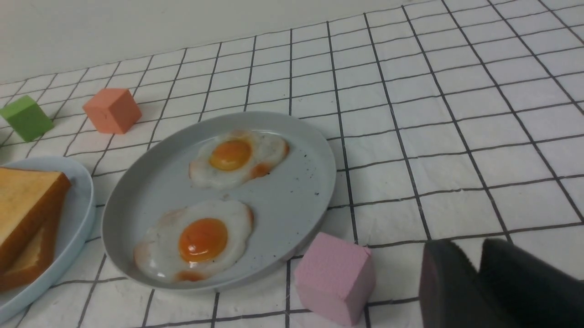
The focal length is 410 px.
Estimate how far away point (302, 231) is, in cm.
29.8
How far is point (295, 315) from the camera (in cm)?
25.5
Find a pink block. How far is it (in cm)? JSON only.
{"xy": [334, 278], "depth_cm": 22.9}
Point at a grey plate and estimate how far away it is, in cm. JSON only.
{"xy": [292, 201], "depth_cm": 32.2}
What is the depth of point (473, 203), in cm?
28.5
